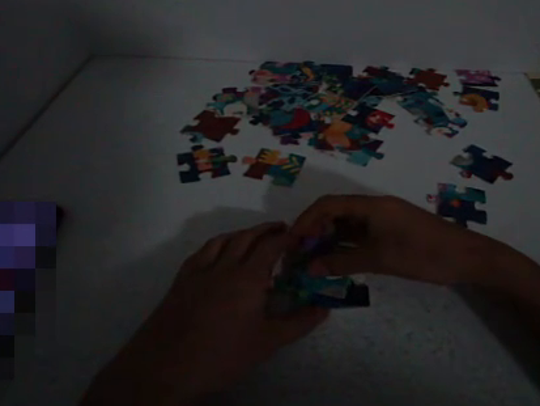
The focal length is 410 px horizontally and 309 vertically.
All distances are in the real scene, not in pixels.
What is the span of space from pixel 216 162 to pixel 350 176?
130mm

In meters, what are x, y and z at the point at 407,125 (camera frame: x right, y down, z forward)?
(0.149, -0.109, 0.417)

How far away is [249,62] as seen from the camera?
501 mm

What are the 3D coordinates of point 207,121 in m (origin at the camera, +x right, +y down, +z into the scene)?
(-0.067, -0.117, 0.440)

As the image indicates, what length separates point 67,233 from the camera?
373 millimetres

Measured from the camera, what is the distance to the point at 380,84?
0.456m

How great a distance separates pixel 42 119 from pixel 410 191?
395 millimetres

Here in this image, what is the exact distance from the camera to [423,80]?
0.462m

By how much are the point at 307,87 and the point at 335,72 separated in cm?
5.3

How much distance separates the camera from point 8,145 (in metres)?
0.439

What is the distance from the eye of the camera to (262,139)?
1.371ft

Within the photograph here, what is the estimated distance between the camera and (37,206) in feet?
1.256

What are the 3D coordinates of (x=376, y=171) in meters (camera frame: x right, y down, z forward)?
(0.103, -0.039, 0.386)

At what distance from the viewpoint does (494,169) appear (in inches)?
14.87

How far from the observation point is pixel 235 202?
1.245 feet

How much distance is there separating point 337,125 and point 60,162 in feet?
0.899

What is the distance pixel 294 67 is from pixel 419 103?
16.8 cm
